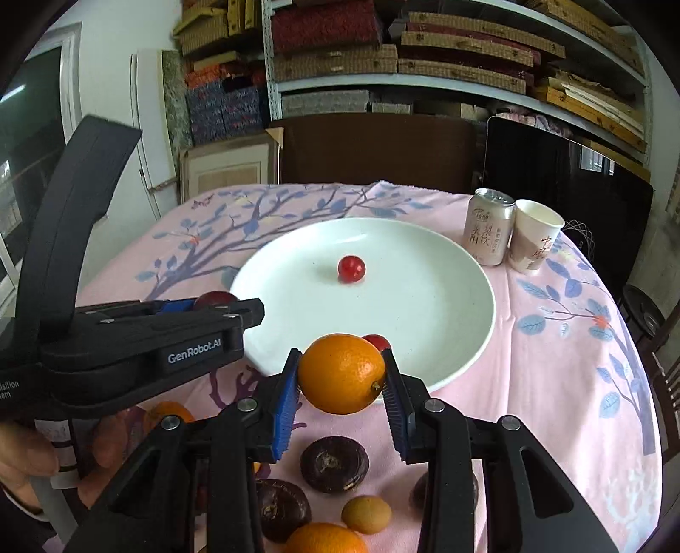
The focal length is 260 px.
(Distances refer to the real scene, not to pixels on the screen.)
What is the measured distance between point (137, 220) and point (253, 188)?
1003mm

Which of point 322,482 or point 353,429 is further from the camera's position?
point 353,429

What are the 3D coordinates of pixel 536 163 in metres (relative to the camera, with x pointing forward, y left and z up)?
(0.691, -0.729, 0.470)

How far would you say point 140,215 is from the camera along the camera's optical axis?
1.05 meters

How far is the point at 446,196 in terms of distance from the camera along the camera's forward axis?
47.1 cm

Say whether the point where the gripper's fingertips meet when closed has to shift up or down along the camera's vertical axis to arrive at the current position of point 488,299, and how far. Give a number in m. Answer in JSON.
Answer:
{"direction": "up", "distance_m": 0.028}

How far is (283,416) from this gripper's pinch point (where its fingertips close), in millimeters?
58

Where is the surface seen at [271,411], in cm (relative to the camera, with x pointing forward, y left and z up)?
(7.3, 2.2, -3.8)

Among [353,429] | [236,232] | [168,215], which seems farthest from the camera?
[168,215]

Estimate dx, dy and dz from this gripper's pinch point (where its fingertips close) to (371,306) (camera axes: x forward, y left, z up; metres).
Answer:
(0.128, -0.028, 0.021)

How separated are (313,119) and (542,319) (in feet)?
3.61

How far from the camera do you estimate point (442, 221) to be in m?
0.40

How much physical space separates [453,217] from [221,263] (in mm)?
373

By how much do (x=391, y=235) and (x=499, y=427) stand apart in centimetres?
29.1

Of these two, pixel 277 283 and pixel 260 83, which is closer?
pixel 277 283

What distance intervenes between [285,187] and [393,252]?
34.0 centimetres

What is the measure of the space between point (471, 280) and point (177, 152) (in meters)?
1.59

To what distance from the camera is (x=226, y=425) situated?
63 mm

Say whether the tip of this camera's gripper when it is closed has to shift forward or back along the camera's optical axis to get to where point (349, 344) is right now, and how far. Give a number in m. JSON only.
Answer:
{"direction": "back", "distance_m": 0.027}

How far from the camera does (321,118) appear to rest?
0.94 metres

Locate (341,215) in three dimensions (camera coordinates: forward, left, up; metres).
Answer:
(0.419, 0.001, 0.121)

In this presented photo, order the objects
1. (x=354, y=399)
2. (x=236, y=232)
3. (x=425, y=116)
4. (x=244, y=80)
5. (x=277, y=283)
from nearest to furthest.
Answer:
(x=354, y=399), (x=277, y=283), (x=236, y=232), (x=425, y=116), (x=244, y=80)

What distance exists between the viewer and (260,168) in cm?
106.1

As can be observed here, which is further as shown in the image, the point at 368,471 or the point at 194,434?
the point at 368,471

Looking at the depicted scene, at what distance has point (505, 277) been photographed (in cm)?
28.4

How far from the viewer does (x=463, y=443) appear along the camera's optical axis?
0.06 meters

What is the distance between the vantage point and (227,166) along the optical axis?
109.1 centimetres
